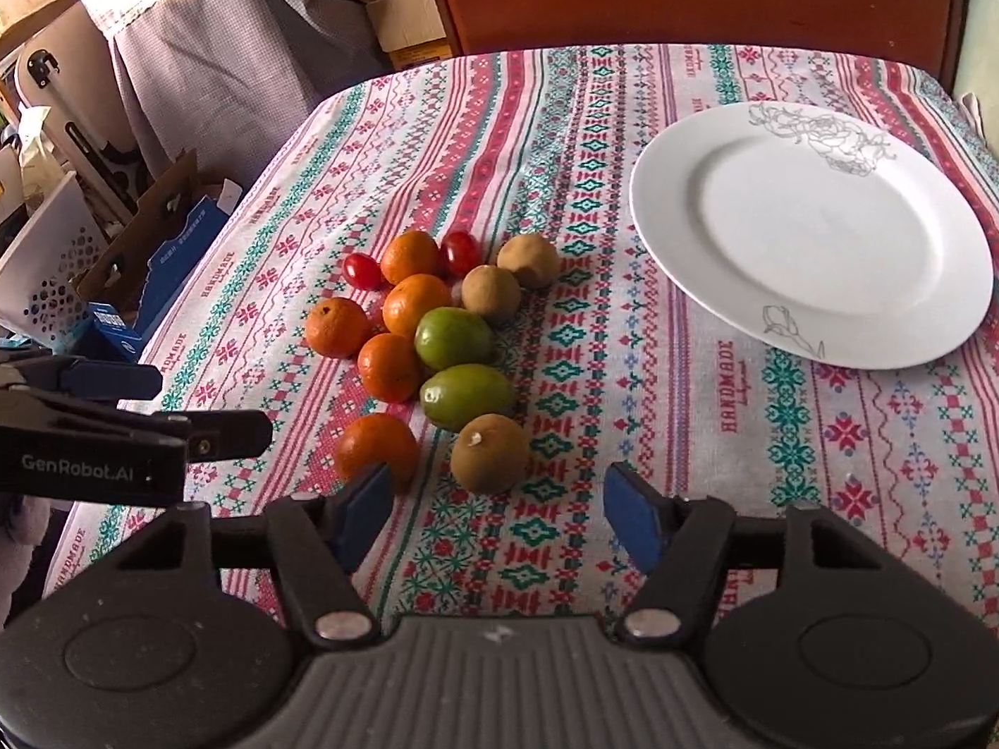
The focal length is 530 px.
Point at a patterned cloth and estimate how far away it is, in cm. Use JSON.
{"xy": [478, 117], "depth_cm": 37.0}
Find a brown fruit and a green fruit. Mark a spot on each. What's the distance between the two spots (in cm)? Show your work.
Brown fruit: at (490, 292), depth ≈ 23.0 cm
Green fruit: at (459, 394), depth ≈ 19.9 cm
Gap in the image plane ≈ 4.4 cm
Depth gap = 23.0 − 19.9 = 3.1 cm
Total distance = √(gap in the image plane² + depth gap²) = √(4.4² + 3.1²) = 5.4 cm
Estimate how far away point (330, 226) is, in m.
0.33
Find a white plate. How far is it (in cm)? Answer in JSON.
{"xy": [792, 218], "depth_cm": 23.7}
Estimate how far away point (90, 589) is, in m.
0.05
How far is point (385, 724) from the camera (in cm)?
4.1
